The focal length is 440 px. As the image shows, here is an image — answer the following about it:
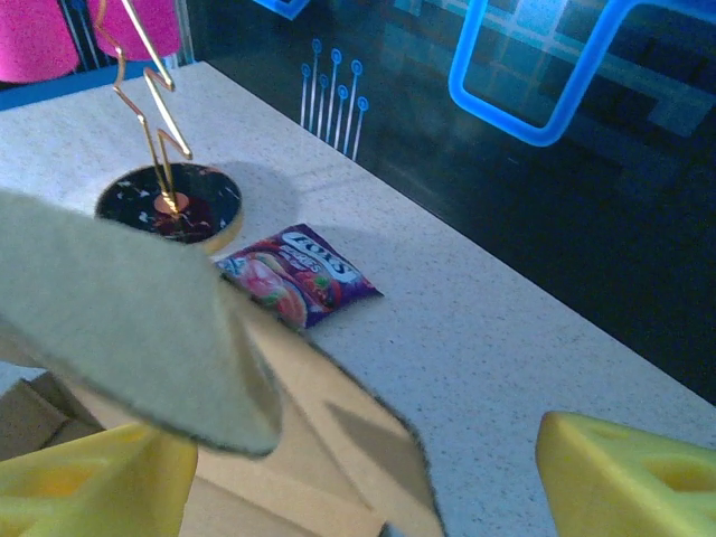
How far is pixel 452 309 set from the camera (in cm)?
46.1

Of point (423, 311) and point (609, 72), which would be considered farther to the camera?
point (423, 311)

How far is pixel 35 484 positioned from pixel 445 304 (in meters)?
0.42

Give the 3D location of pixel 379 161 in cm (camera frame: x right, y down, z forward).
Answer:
(2.7, -14.8, 58.4)

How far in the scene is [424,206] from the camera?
0.56 metres

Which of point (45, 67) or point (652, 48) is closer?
point (652, 48)

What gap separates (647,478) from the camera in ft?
0.21

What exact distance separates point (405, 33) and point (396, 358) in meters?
0.34

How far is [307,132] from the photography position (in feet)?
2.14

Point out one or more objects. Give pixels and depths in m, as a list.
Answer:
- small snack packet [297,274]: 0.407 m

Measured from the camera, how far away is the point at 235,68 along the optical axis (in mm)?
717

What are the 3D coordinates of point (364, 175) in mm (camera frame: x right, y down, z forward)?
(6, -134, 599)

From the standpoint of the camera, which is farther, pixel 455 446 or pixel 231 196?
pixel 231 196

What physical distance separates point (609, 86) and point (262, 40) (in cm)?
48.3

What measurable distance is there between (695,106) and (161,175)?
0.51m

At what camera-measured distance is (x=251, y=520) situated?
11.68 inches

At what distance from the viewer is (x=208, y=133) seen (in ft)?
2.03

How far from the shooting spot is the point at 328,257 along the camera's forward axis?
1.441ft
